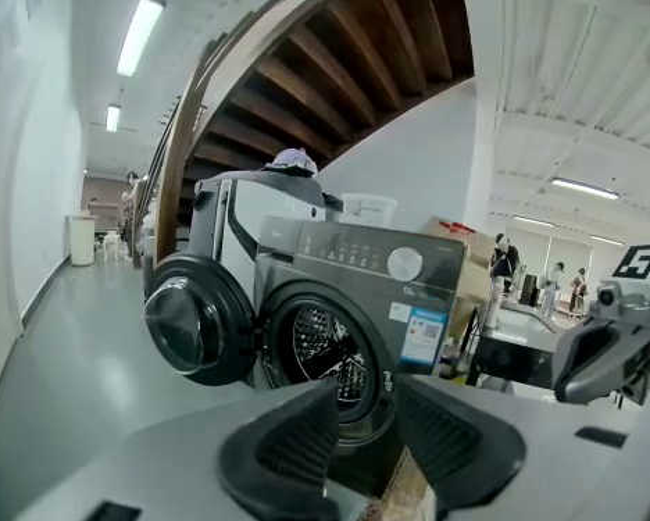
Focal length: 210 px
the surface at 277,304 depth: 62.4 cm.
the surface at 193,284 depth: 63.3 cm.
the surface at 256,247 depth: 92.5 cm.
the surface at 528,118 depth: 142.0 cm.
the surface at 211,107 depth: 130.1 cm.
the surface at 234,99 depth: 124.4 cm.
